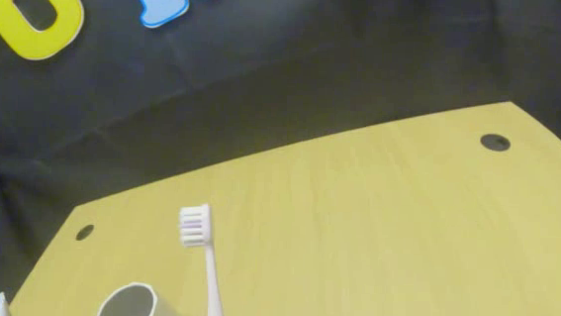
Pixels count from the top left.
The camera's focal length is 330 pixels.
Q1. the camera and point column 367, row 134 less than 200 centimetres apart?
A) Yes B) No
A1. A) Yes

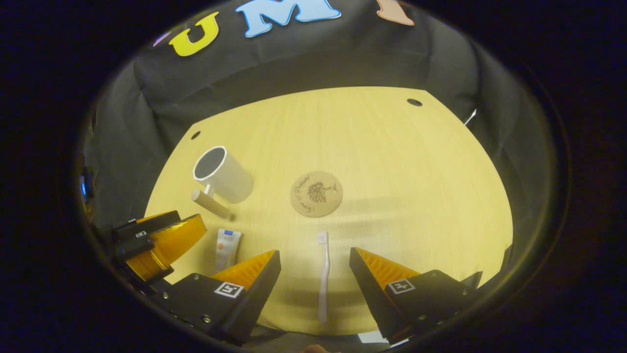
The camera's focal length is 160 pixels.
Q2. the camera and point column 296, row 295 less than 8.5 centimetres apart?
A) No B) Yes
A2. A) No

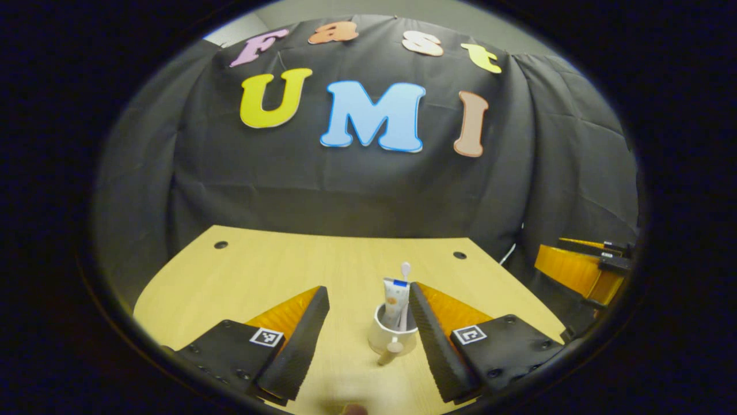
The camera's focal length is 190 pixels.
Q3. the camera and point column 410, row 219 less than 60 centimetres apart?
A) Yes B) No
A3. B) No

